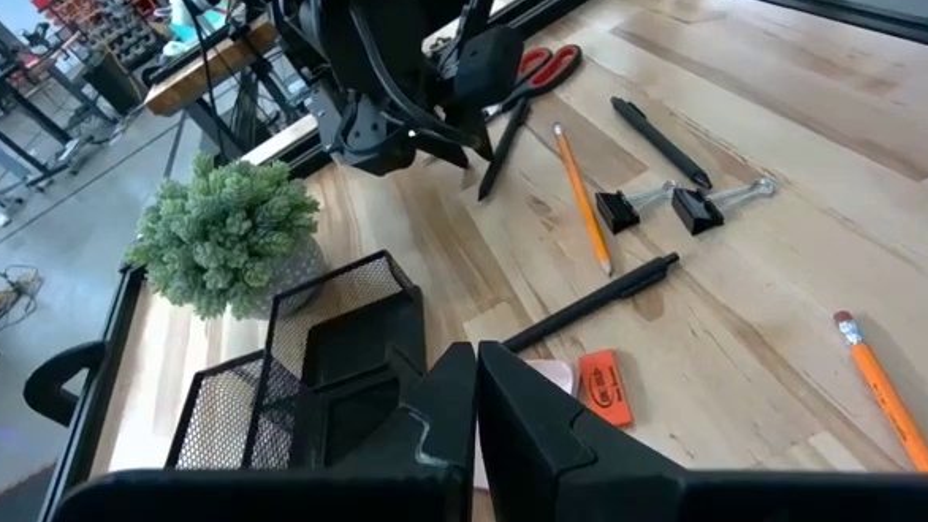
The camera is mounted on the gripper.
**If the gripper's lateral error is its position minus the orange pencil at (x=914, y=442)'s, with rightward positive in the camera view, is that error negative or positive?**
negative

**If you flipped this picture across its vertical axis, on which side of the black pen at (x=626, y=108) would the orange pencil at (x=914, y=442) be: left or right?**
left

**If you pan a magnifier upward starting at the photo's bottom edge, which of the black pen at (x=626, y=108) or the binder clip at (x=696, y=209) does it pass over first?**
the binder clip

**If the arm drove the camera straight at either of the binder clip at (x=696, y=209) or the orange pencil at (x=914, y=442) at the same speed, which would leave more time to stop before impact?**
the binder clip

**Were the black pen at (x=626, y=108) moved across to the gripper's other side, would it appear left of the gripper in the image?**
yes

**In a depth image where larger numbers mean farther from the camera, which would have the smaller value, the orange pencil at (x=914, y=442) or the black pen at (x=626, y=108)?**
the orange pencil

